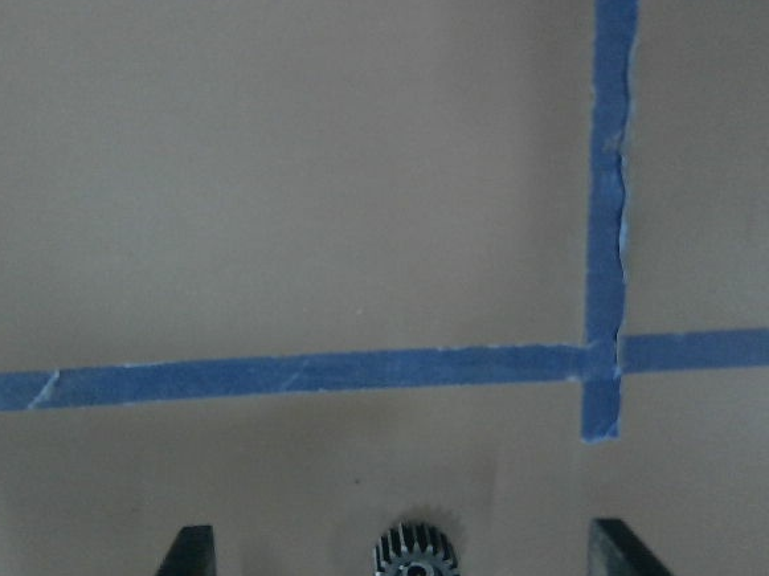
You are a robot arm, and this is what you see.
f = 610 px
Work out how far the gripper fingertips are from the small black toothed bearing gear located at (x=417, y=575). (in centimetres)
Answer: 1.2 cm.
